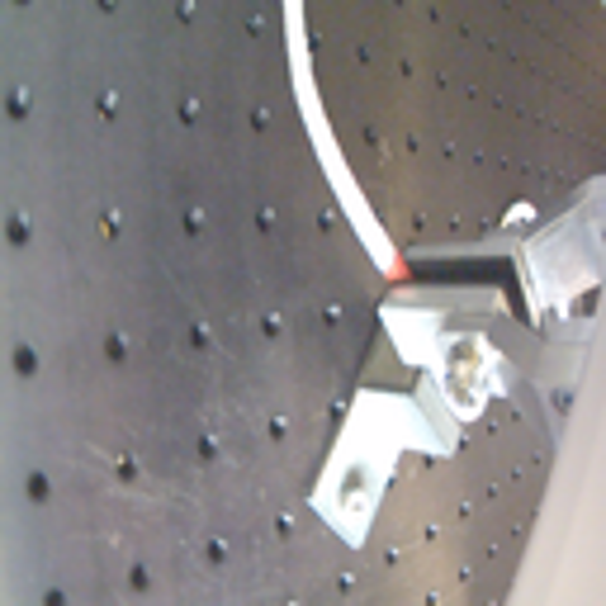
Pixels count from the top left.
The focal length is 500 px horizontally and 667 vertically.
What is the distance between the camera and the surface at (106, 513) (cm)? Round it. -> 12 cm
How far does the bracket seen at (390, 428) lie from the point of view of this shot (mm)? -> 174 mm
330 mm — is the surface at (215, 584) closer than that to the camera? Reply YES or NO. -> YES
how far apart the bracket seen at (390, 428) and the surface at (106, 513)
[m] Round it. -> 0.10 m
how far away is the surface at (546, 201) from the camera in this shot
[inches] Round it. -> 11 in
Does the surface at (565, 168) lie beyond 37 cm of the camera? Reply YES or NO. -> NO
